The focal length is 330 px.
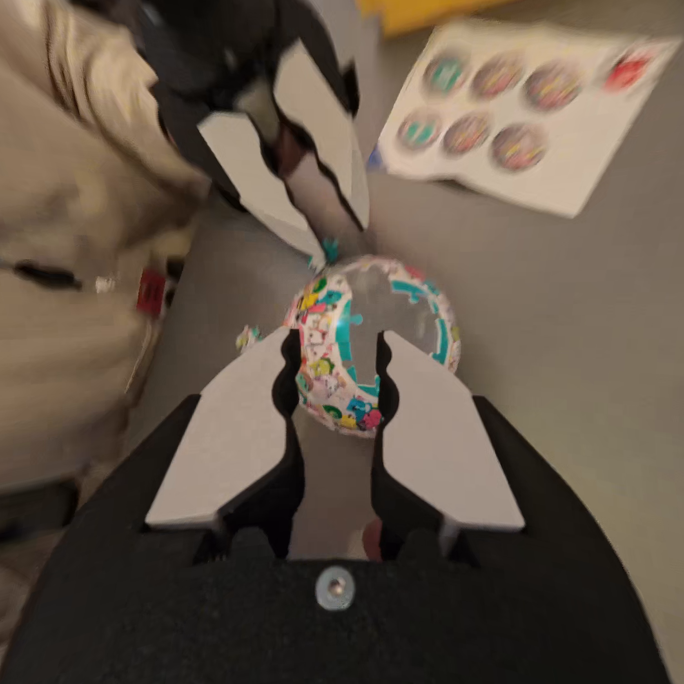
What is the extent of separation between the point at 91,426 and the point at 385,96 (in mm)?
510

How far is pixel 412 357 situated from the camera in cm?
10.9

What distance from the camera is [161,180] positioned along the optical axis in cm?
41.6

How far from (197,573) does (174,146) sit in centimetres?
41.0

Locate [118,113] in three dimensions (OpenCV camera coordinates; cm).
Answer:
(-22.0, -22.2, 33.6)

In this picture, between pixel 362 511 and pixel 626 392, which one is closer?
pixel 626 392

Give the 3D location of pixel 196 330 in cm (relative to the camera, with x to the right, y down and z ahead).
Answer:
(-17.9, -1.1, 40.5)

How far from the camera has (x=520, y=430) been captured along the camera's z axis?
10.26 inches

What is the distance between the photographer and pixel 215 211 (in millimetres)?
432

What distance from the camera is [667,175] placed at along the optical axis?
0.857 ft

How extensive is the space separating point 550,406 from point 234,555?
274 millimetres

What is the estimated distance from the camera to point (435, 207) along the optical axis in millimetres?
325

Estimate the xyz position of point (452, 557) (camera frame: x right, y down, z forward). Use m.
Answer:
(0.022, 0.043, 0.064)

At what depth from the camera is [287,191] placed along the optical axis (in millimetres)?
187

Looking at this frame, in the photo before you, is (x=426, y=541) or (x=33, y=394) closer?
(x=426, y=541)

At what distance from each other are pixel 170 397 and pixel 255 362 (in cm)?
35.2

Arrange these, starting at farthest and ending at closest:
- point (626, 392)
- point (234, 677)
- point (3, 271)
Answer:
point (3, 271), point (626, 392), point (234, 677)

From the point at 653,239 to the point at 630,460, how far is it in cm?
16.7

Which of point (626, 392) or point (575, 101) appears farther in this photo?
point (575, 101)

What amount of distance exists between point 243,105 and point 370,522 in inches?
12.65

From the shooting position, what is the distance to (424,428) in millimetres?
81

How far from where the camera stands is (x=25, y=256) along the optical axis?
1.046 feet

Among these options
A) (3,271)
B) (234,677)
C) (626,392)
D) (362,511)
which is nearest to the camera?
(234,677)
